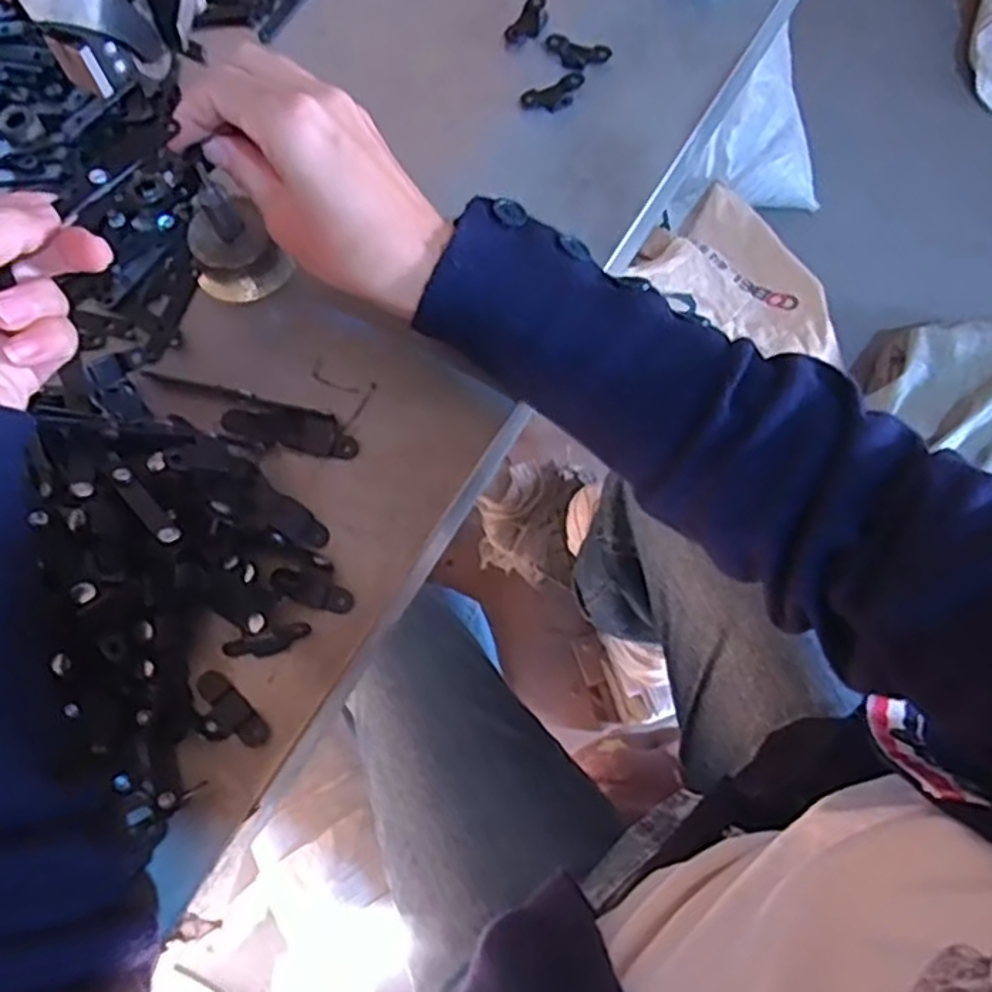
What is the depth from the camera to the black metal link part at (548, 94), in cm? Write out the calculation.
Edges: (520, 106), (584, 78)
Physical size parallel to the image plane ≈ 3.6 cm
Size in pixels = √((584 − 520)² + (106 − 78)²) = 70 px
Focal length ≈ 820 px
Depth = focal length × physical size ÷ size in pixels = 820 × 3.6 ÷ 70 = 42.2 cm
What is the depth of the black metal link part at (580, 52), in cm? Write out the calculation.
Edges: (543, 42), (610, 58)
Physical size parallel to the image plane ≈ 3.5 cm
Size in pixels = √((610 − 543)² + (58 − 42)²) = 69 px
Depth = focal length × physical size ÷ size in pixels = 820 × 3.5 ÷ 69 = 41.6 cm
